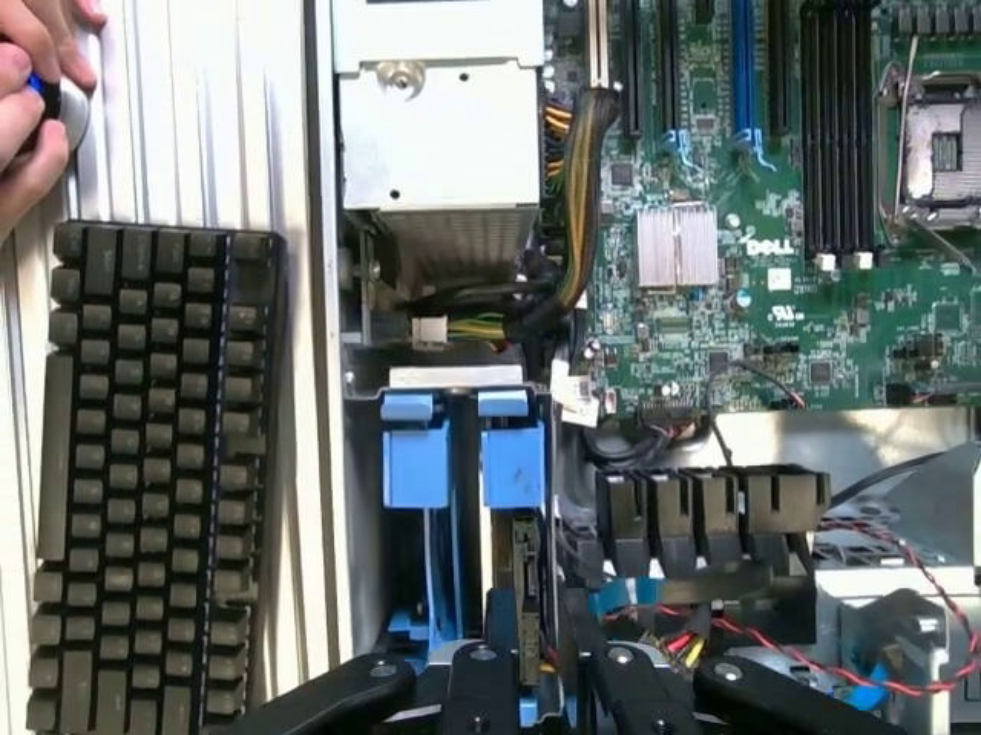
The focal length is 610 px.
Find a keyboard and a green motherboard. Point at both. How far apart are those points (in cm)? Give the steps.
Keyboard: at (161, 333), depth ~ 32.8 cm
Green motherboard: at (869, 325), depth ~ 34.2 cm
Gap in the image plane ~ 39.7 cm
Depth gap = 34.2 - 32.8 = 1.4 cm
Straight-line distance = sqrt(gap in the image plane**2 + depth gap**2) = sqrt(39.7**2 + 1.4**2) = 39.7 cm
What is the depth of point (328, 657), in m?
0.363
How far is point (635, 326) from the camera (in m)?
0.341
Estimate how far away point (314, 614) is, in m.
0.361
